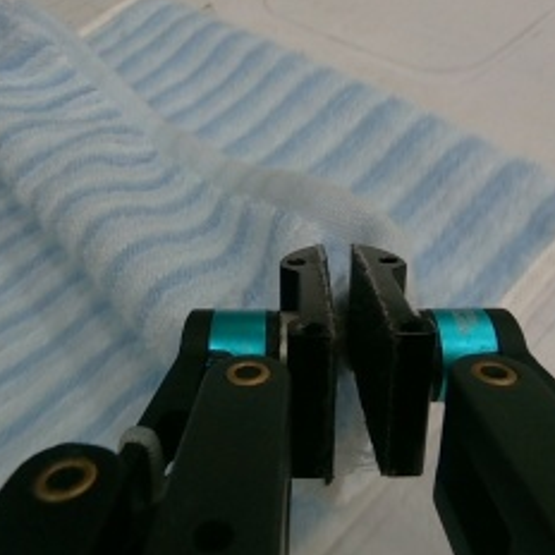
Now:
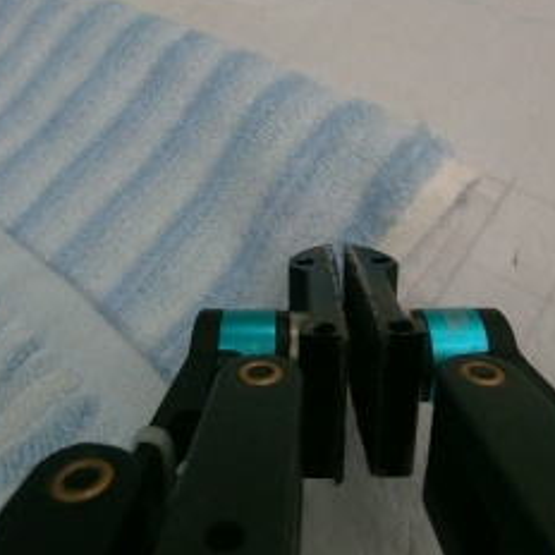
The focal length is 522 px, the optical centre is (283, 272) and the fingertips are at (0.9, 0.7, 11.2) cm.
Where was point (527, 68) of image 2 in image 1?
out of view
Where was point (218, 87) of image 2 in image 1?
[417, 137]
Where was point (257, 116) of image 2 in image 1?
[448, 162]
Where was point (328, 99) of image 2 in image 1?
[500, 155]
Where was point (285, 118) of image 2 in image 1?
[470, 167]
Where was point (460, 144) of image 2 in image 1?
out of view
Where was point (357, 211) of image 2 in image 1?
[514, 234]
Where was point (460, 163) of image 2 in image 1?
out of view
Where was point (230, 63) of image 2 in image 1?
[426, 122]
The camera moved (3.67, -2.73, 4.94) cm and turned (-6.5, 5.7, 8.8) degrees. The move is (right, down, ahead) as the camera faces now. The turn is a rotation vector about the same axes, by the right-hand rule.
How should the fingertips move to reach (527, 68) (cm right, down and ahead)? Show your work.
In image 1: out of view, so can't triangulate
Depth ≈ 14.3 cm
Right of the camera = (x − centre x) × depth / focal length = (527 − 283) × 14.3 / 522 = 6.7 cm
Down from the camera = (y − centre y) × depth / focal length = (68 − 272) × 14.3 / 522 = -5.6 cm
Offset = (right, down, depth) − fingertips = (6.7, -5.6, 14.3) − (0.9, 0.7, 11.2) = (5.8, -6.3, 3.1) cm
If I closed now, would that point be between the fingertips? no
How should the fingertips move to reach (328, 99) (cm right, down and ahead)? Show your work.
In image 1: (500, 155)
Lens distortion: small
With the camera's turn undone = (500, 155) rotated by (6.5, -5.7, -8.8) degrees = (423, 68)
Disparity in x = 423 − 328 = 95 px
Pixels from centre = 423 − 283 = 140 px
Depth = (focal length × move right − pixels from centre × move ahead) / disparity = (522 × 3.67 − 140 × 4.94) / 95 = (1915.74 − 691.6) / 95 = 1224.14 / 95 = 12.9 cm
Right of the camera = (x − centre x) × depth / focal length = (328 − 283) × 12.9 / 522 = 1.1 cm
Down from the camera = (y − centre y) × depth / focal length = (99 − 272) × 12.9 / 522 = -4.3 cm
Offset = (right, down, depth) − fingertips = (1.1, -4.3, 12.9) − (0.9, 0.7, 11.2) = (0.2, -5.0, 1.7) cm
If I closed now, would that point be between the fingertips? no
